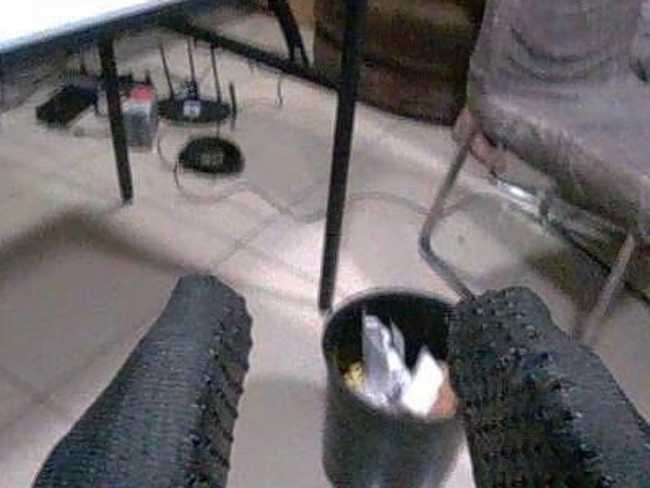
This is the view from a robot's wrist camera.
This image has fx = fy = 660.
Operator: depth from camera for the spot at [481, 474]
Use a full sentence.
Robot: The spot at [481, 474] is at a depth of 3.4 in.
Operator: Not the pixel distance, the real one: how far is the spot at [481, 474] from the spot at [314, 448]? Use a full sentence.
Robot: The distance from the spot at [481, 474] to the spot at [314, 448] is 38.4 in.
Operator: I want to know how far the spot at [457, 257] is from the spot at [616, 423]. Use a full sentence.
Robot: The actual distance between the spot at [457, 257] and the spot at [616, 423] is close to 55.0 in.
